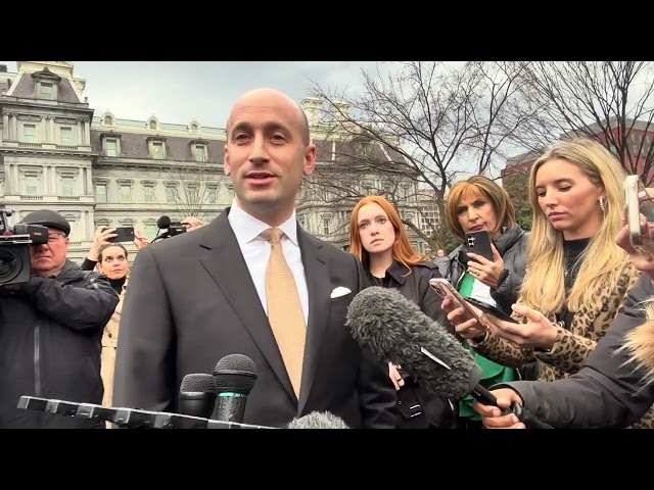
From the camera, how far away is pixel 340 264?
2055mm

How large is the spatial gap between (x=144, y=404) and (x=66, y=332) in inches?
86.7

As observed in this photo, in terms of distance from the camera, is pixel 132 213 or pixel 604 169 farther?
pixel 132 213

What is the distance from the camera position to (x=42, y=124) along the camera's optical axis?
33875mm

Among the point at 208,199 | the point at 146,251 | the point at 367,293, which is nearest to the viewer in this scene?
the point at 367,293

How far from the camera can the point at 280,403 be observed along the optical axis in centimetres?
166

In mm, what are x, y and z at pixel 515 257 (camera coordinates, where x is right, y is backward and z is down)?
(1314, -3514, 89)

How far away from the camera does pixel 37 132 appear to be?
112ft

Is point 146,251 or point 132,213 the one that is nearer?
point 146,251

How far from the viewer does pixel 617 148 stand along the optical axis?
11.5m

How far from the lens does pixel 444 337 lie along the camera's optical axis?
1.34 meters

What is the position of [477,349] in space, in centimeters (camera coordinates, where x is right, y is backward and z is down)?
(71, -239, 50)

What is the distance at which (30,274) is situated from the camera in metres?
3.07

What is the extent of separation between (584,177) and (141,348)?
2.17m

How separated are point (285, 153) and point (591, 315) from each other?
5.12 ft

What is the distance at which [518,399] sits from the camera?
1.61 meters

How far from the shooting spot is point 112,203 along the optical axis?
3650 cm

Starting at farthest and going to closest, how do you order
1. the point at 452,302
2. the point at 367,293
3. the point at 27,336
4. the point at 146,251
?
the point at 27,336, the point at 452,302, the point at 146,251, the point at 367,293

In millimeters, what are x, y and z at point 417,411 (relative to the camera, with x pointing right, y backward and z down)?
(544, -3033, 1005)

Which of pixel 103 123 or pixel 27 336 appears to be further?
pixel 103 123

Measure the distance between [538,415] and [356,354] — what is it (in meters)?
0.66

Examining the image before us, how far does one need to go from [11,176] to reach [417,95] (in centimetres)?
2798

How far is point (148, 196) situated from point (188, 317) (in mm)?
36266
